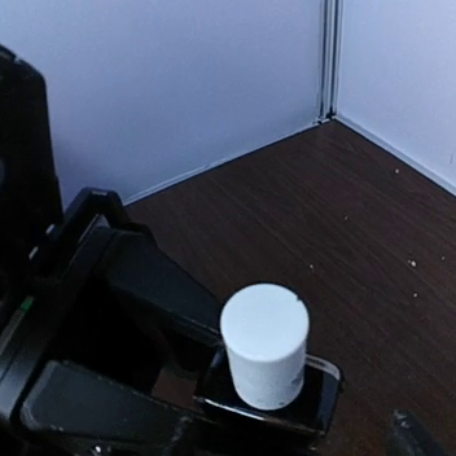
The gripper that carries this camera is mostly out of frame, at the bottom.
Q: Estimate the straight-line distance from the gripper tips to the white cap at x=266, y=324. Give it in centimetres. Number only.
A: 3.6
